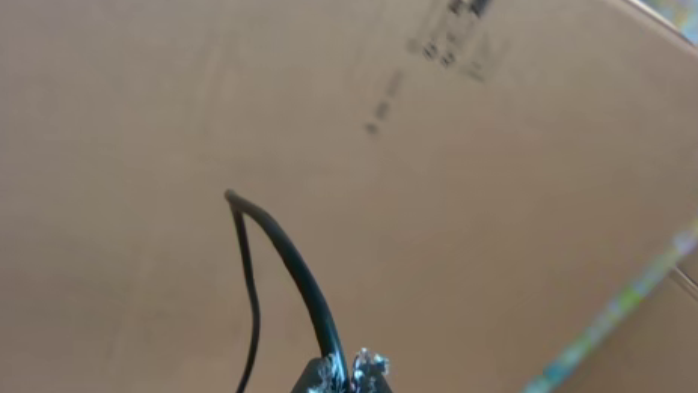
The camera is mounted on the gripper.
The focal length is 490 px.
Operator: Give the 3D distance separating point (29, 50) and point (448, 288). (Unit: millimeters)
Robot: About 609 millimetres
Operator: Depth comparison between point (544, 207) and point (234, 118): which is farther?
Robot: Point (544, 207)
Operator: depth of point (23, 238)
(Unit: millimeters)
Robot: About 503 millimetres
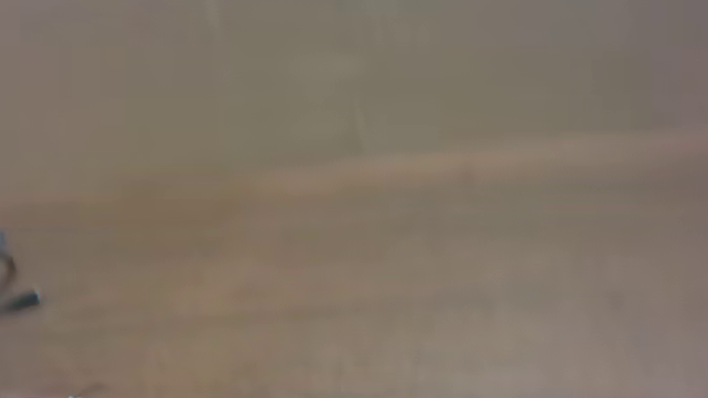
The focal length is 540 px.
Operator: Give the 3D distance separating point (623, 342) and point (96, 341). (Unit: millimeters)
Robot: About 375 millimetres
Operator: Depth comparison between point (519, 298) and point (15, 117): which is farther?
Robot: Point (15, 117)
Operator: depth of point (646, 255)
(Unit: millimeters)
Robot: About 378 millimetres
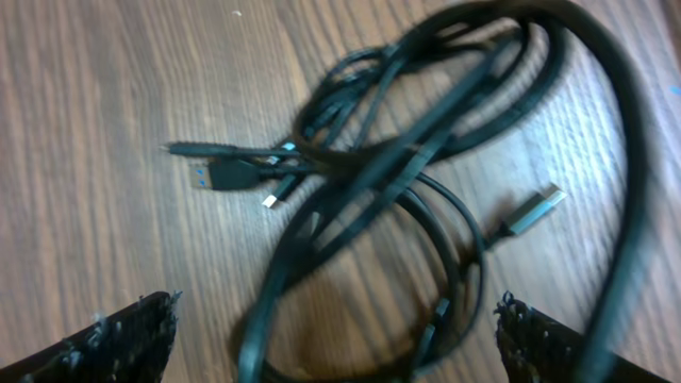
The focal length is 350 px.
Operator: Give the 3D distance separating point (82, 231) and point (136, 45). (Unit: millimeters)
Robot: About 109 millimetres
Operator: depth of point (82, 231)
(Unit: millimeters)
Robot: About 192 millimetres
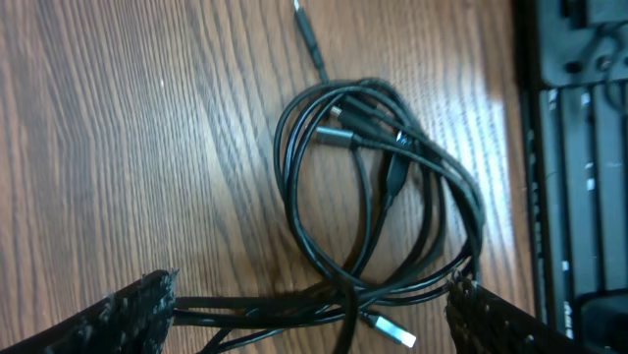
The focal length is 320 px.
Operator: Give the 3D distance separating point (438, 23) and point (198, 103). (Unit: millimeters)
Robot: About 161 millimetres
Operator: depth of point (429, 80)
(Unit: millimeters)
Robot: About 205 millimetres
